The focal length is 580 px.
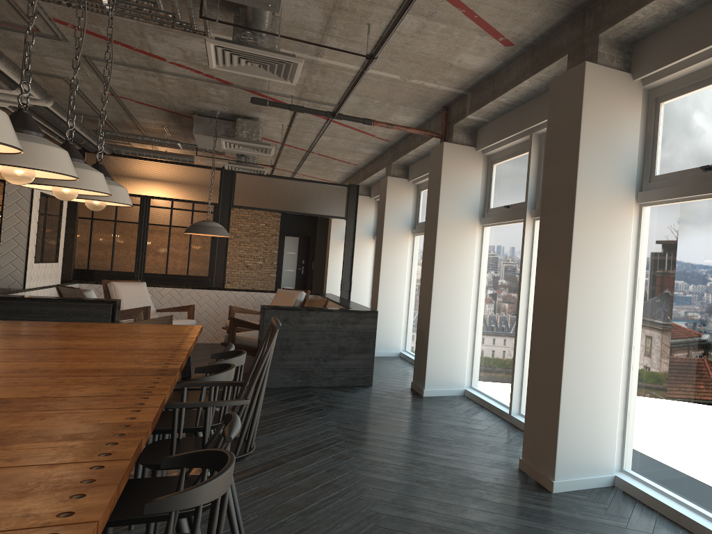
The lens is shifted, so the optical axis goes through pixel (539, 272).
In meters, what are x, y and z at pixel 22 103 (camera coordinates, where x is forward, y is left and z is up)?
(2.16, 1.94, 0.63)

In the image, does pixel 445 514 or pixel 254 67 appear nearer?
pixel 445 514

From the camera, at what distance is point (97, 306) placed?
5.23 metres

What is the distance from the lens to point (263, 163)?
10.8 metres

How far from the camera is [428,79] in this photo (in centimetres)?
544

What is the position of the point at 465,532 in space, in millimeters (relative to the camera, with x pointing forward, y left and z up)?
(2902, 367, -1305)

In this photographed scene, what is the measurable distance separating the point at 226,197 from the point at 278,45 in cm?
610

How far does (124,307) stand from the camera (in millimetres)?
7288

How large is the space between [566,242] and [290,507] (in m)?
2.14

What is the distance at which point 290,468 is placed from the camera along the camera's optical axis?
3.63 metres

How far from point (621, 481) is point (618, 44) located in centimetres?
281

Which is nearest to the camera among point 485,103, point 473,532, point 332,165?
point 473,532

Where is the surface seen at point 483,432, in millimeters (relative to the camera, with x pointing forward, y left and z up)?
(4787, 458, -1324)

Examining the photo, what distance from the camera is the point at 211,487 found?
1471mm

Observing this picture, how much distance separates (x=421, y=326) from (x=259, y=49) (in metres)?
3.18

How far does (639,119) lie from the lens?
12.4 ft

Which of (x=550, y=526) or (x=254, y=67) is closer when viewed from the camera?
(x=550, y=526)

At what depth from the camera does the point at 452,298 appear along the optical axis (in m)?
6.15

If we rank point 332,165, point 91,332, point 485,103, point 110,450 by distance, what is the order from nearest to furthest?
point 110,450 < point 91,332 < point 485,103 < point 332,165

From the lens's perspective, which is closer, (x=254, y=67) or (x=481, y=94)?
(x=254, y=67)

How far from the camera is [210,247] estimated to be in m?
10.2

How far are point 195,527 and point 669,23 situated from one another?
3.34 metres

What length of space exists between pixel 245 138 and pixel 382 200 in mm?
2059
